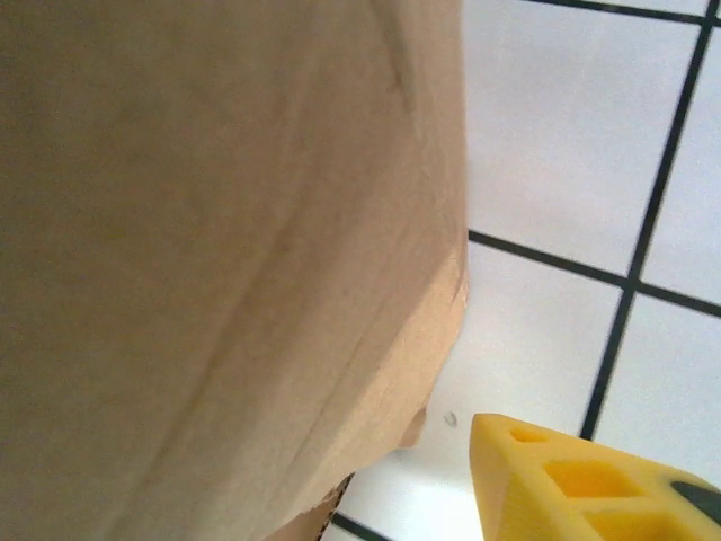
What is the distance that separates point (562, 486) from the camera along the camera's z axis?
0.070 m

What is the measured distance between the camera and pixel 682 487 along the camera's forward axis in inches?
2.41

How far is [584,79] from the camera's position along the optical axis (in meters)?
0.158

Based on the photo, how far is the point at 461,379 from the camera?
0.460 feet

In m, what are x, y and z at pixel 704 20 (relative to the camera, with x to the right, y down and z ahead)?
(0.120, -0.089, 0.155)

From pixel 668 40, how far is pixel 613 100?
0.099 ft

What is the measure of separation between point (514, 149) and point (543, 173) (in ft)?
0.044

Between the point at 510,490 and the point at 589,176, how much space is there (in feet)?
0.383

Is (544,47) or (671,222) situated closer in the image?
(671,222)

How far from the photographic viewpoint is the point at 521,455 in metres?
0.071

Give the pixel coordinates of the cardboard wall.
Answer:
(227,249)

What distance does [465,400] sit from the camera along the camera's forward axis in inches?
5.45

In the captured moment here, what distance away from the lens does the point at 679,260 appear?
0.447 feet

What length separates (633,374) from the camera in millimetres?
131

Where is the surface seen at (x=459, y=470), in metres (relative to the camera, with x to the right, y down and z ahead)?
(0.030, 0.059, 0.134)

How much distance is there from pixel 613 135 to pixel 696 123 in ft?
0.084

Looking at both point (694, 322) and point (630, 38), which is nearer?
point (694, 322)
